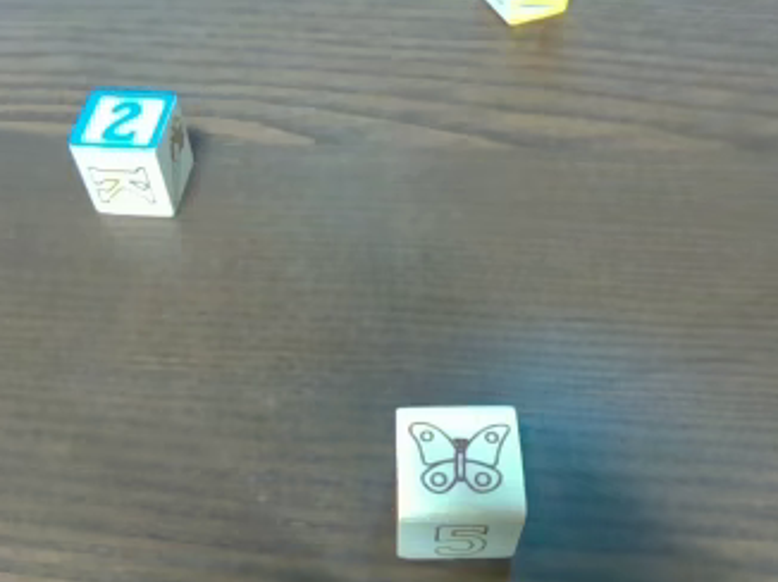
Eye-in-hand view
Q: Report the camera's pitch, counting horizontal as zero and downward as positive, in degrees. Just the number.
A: 51
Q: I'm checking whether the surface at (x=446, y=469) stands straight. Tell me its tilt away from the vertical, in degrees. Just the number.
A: 87
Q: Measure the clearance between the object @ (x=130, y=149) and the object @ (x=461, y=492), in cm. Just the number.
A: 12
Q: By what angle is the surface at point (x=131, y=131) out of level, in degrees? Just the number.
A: 2
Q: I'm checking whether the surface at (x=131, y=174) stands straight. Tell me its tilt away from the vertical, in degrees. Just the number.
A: 2
